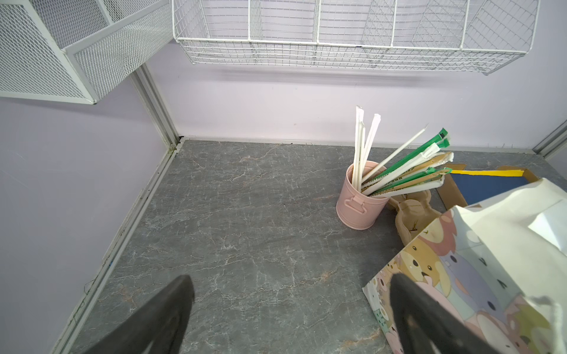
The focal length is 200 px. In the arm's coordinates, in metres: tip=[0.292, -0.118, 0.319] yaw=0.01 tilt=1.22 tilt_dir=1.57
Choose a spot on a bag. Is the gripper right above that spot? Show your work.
Bag: at (479, 269)
Spot straight below the gripper: (279, 349)
Offset right in the picture: about 0.161 m
Offset up in the picture: about 0.029 m
Picture right, in the arm's axes = (cos(yaw), sin(yaw)) = (cos(0.01), sin(0.01)) = (1.000, 0.010)
Picture up, in the arm's axes = (-sin(yaw), cos(yaw)) = (-0.010, 1.000)
Move = offset right * picture right + offset up * picture up = 0.161 * (1.000, 0.010) + 0.029 * (-0.010, 1.000) = (0.161, 0.031) m
New position = tip + move = (0.292, -0.118) + (0.161, 0.031) = (0.453, -0.087) m
Length of the move = sqrt(0.161^2 + 0.031^2) = 0.164 m
Lined up (within 0.02 m)? 0.164 >= 0.02, so no
